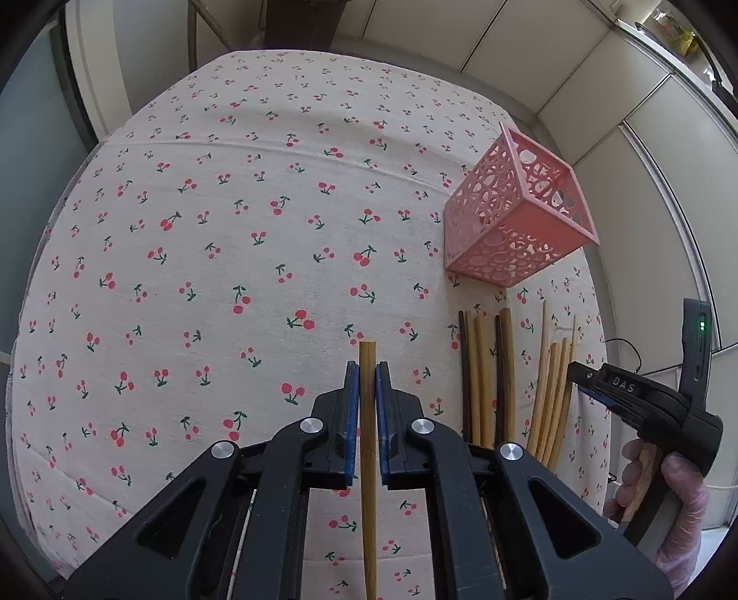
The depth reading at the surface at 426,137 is 264 mm.
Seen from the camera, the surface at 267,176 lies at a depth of 204 mm.
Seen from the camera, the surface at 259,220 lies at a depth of 190 mm.
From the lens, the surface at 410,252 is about 216 mm away.
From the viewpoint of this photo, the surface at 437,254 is 223 mm away.
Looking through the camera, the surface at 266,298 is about 174 mm away.
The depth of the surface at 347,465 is 62 mm.
